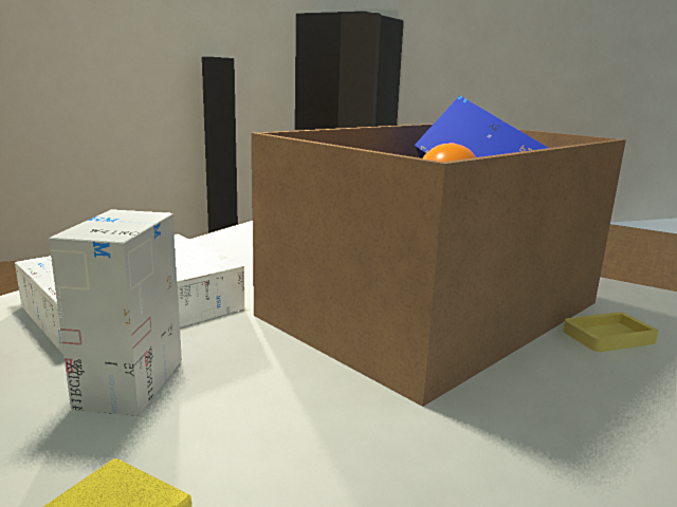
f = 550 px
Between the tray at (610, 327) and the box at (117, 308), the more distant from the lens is the tray.
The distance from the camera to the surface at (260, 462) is 16.7 in.
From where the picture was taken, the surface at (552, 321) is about 26.2 in away.
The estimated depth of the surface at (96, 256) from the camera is 17.0 in.
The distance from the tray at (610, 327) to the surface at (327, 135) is 16.4 in.
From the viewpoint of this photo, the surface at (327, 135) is 26.8 in away.
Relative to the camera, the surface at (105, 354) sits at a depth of 18.0 in.
